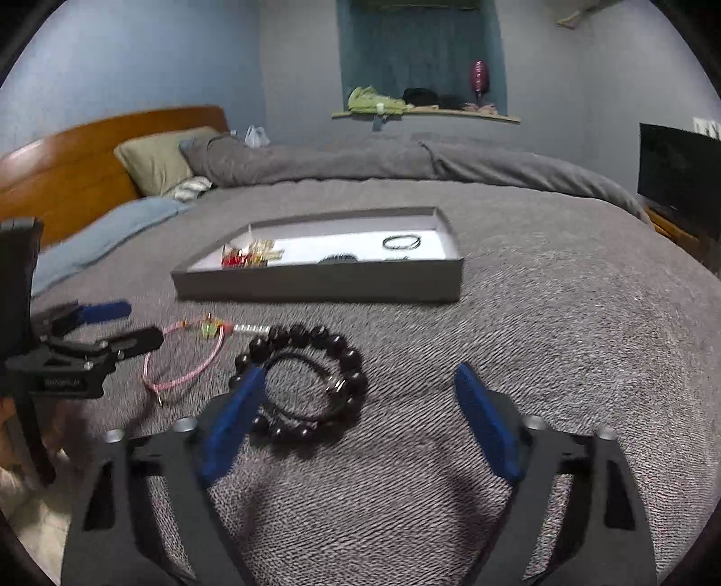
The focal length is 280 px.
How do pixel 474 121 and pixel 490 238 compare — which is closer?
pixel 490 238

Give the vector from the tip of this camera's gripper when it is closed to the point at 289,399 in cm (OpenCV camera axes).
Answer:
(-4.1, 2.4, 2.2)

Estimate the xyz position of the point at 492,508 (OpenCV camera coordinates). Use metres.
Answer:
(0.063, 0.098, 0.089)

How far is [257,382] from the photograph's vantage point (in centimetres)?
10.1

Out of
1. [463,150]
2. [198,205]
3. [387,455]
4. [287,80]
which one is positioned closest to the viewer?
[387,455]

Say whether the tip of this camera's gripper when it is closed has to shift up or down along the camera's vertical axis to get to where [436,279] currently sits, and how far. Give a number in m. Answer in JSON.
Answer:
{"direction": "up", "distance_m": 0.049}

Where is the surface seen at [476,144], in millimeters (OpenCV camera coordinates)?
(560, -712, 1075)

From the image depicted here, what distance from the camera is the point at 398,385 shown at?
0.15 metres

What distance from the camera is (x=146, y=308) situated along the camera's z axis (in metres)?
0.25

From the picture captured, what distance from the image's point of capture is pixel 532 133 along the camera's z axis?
1734 millimetres

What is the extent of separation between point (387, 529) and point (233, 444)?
80 mm

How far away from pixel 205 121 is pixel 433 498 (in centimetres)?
203.0

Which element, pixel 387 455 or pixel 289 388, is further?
pixel 289 388

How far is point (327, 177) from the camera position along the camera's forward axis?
868 millimetres

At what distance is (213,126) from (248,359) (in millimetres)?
1940

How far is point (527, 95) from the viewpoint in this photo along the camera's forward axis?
1.56 meters

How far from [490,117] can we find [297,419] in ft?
8.46

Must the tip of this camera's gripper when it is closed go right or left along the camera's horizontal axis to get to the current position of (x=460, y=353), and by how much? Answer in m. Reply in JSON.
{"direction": "right", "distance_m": 0.063}

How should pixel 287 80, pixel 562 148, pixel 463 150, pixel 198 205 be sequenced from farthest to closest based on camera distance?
pixel 287 80
pixel 562 148
pixel 198 205
pixel 463 150

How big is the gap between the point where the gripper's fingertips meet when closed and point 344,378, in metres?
0.02

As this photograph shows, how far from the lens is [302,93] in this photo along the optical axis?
77.96 inches

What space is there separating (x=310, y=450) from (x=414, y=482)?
0.06m

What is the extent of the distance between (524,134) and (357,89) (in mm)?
1531

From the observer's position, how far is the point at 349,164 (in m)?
0.84

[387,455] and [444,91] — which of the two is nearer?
[387,455]

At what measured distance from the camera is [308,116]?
82.85 inches

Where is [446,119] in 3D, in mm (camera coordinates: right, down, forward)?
(750, -1486, 1915)
